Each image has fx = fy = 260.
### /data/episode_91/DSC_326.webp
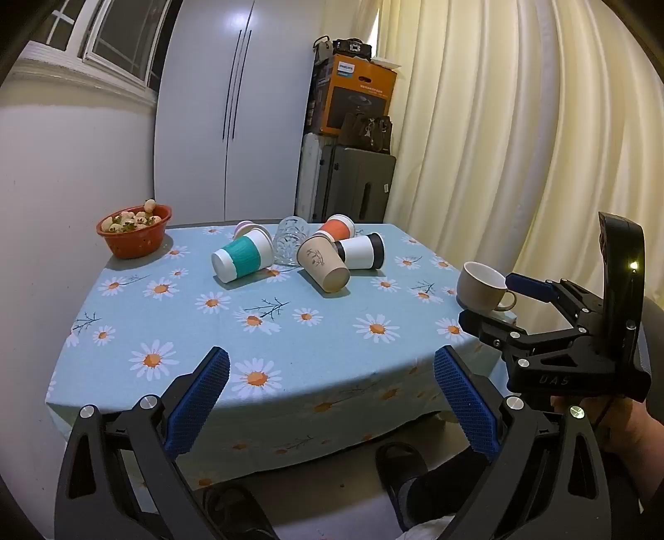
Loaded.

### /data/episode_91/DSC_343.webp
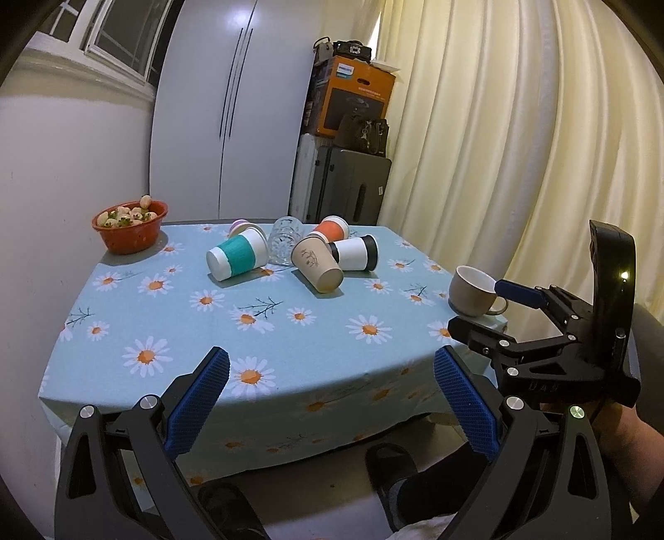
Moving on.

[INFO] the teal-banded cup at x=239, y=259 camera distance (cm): 39.1
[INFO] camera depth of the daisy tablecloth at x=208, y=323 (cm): 31.0
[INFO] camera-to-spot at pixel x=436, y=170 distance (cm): 113.8
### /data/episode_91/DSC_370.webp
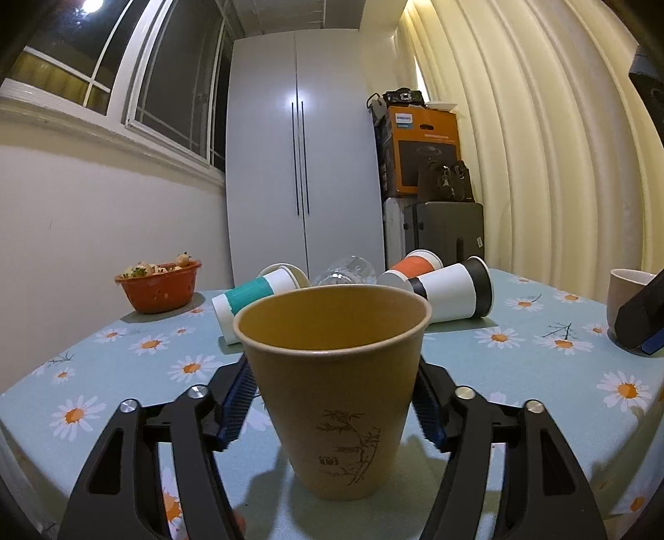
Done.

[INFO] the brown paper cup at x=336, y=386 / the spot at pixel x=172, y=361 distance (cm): 23.4
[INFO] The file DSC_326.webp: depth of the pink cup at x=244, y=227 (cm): 43.8
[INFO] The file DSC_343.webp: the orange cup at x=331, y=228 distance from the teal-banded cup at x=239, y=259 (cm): 22.5
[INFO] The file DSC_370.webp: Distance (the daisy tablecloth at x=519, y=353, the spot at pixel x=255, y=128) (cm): 178.7
